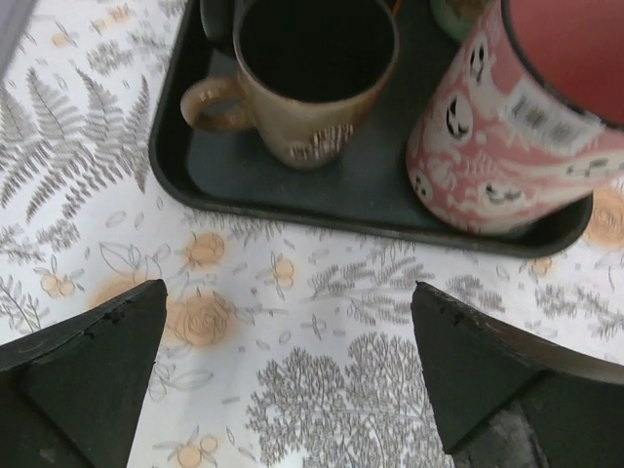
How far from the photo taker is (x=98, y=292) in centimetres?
22.2

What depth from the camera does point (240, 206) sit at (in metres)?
0.225

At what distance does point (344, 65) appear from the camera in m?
0.212

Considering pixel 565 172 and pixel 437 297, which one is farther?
pixel 565 172

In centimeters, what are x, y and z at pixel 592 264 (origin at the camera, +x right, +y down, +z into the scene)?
(16.0, 1.8, 24.5)

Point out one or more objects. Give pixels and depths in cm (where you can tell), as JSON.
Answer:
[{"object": "tray", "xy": [266, 186], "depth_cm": 24.3}, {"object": "small brown mug", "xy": [315, 68]}, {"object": "pink mug", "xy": [550, 117], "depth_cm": 13.8}]

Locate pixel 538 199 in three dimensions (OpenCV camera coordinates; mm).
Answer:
(97, -15, 183)

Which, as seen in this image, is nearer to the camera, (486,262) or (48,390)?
(48,390)

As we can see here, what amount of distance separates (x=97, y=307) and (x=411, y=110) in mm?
217

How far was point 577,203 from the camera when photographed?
233 millimetres

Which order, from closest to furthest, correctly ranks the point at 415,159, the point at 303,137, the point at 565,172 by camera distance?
1. the point at 565,172
2. the point at 303,137
3. the point at 415,159

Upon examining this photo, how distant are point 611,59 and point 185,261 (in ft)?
0.666

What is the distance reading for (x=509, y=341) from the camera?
92 mm

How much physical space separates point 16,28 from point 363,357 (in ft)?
0.989

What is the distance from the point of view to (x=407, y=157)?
0.244 meters

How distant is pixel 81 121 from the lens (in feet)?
0.817

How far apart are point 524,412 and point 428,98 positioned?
225 mm

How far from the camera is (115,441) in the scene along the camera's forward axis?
105 millimetres
